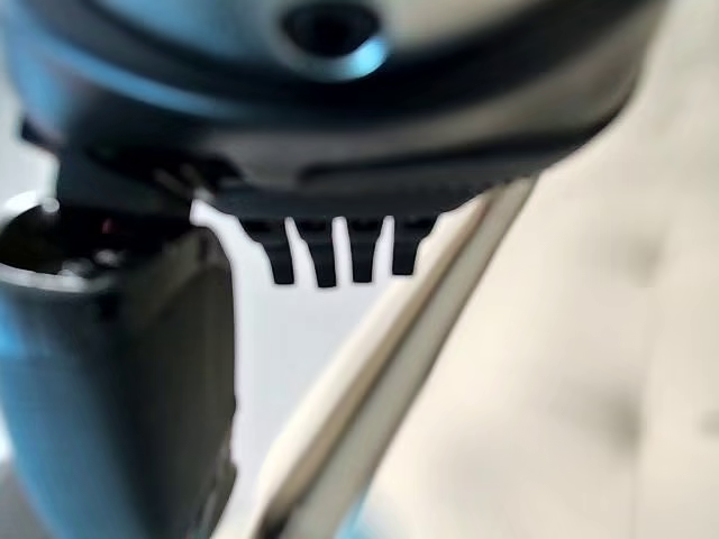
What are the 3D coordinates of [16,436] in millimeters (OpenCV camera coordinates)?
(-69, 31, 67)

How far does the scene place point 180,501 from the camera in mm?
91

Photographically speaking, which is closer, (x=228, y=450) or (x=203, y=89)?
(x=203, y=89)

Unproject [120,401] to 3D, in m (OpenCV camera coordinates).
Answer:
(-0.049, 0.025, 0.070)

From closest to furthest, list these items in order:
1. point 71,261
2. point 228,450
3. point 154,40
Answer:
1. point 154,40
2. point 71,261
3. point 228,450

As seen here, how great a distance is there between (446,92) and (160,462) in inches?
3.87

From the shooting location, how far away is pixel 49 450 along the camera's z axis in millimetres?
69

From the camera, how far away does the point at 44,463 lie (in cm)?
7.0

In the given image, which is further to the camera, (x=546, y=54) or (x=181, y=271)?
(x=181, y=271)

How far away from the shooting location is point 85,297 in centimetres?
5.9

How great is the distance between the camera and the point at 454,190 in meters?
0.07

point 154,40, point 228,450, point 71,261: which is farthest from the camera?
point 228,450

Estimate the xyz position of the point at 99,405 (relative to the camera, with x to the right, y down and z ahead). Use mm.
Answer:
(-52, 25, 68)

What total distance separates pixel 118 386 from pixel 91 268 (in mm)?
24

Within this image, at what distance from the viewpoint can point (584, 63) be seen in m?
0.05

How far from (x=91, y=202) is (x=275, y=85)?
0.145ft

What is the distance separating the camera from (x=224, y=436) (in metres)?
0.11

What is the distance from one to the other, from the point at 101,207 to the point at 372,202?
0.176 ft

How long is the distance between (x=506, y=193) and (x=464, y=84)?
26.69 inches

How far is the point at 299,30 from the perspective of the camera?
4.3cm

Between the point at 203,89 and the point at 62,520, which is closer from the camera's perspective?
the point at 203,89

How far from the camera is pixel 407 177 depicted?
0.214ft
